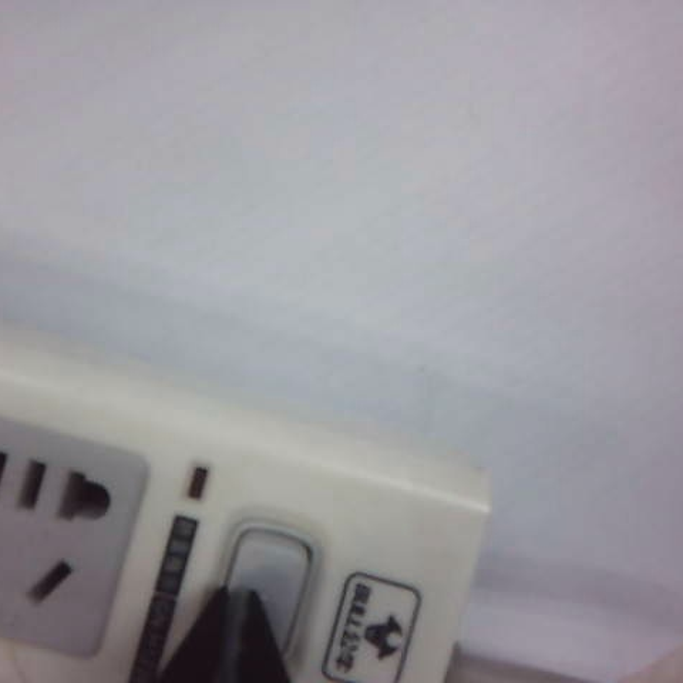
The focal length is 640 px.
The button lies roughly 9 mm from the fingertips.
